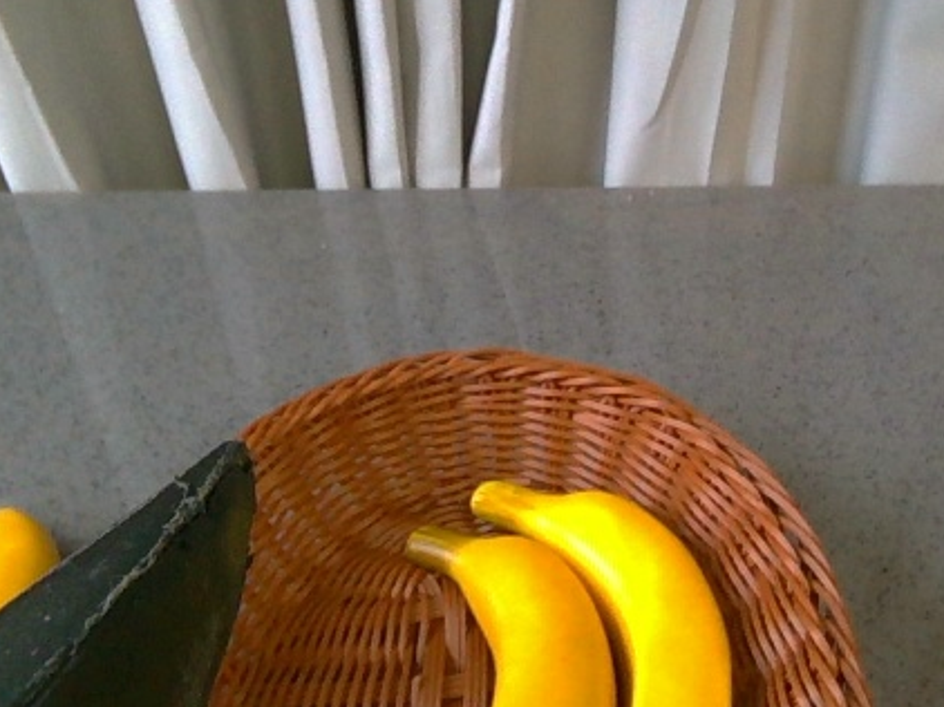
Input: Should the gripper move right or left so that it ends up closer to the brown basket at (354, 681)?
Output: left
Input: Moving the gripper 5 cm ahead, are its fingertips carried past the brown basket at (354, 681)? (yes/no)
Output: no
